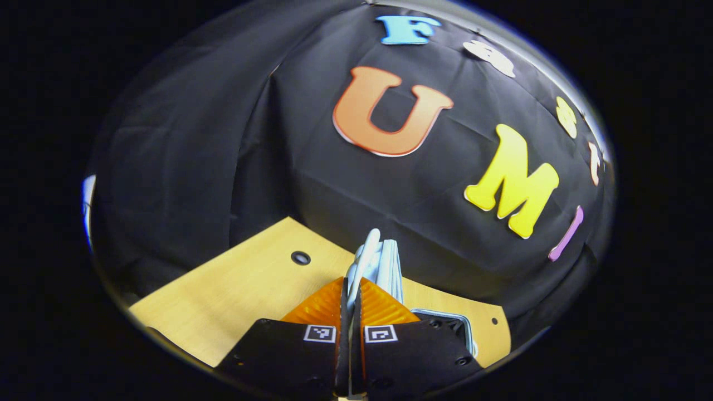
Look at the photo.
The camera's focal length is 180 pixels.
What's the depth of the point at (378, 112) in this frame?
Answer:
15.4 inches
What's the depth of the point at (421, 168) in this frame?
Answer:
16.0 inches
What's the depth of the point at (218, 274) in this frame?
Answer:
9.2 inches
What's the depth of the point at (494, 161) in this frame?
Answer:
13.7 inches
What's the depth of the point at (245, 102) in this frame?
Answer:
14.1 inches
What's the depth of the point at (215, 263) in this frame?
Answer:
9.9 inches
